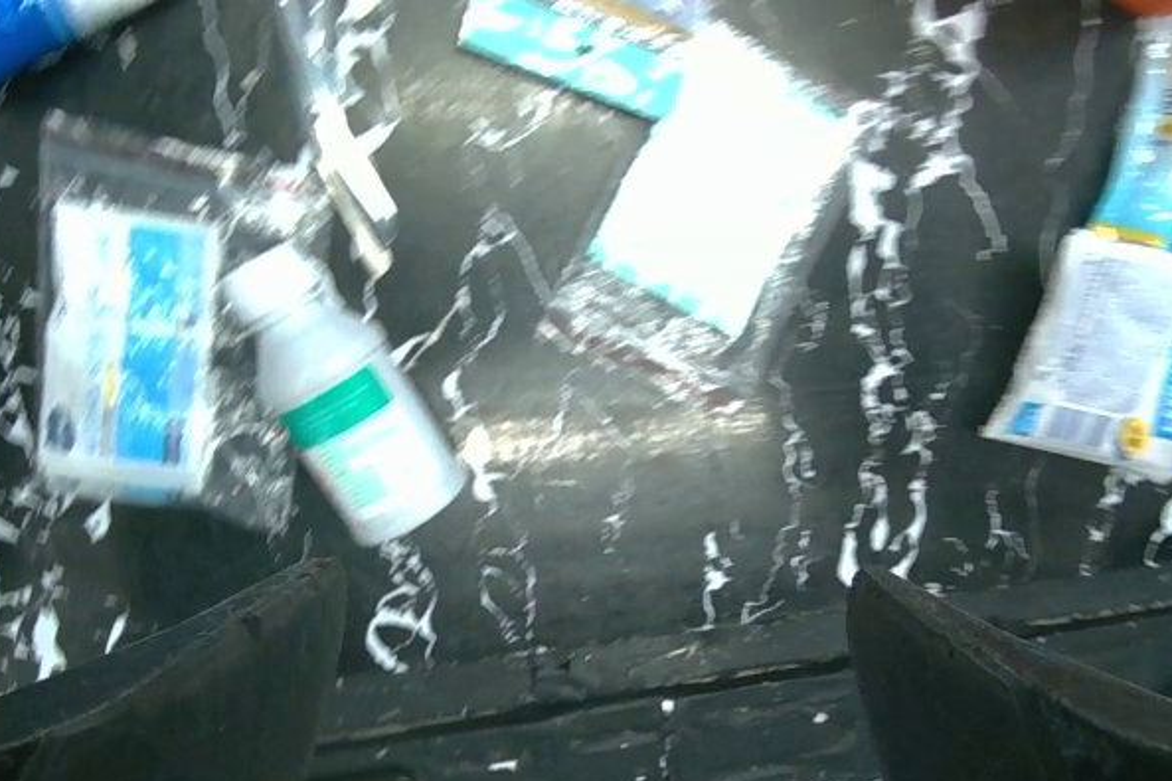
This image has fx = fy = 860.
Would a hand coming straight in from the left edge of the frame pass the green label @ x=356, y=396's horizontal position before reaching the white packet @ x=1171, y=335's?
Yes.

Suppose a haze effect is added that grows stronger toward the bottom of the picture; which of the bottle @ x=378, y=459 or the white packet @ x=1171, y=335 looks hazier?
The bottle.

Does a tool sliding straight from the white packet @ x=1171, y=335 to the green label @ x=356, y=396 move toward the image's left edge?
Yes.

